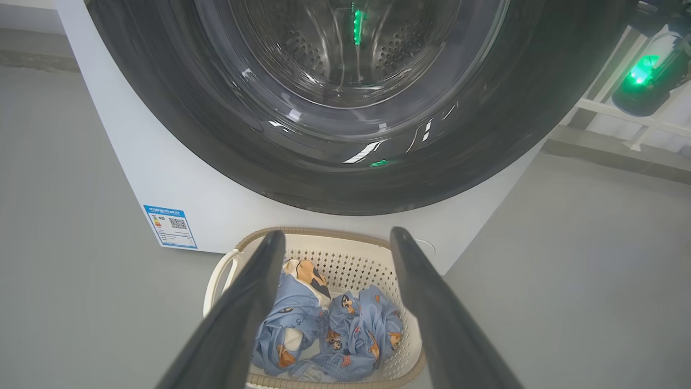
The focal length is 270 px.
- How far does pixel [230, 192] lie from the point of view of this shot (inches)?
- 16.2 inches
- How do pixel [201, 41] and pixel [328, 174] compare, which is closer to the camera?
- pixel [201, 41]
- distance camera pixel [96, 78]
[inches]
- 11.8 inches
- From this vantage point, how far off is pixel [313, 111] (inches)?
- 13.7 inches
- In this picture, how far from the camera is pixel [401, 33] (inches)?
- 12.1 inches
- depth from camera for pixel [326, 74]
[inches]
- 13.3 inches
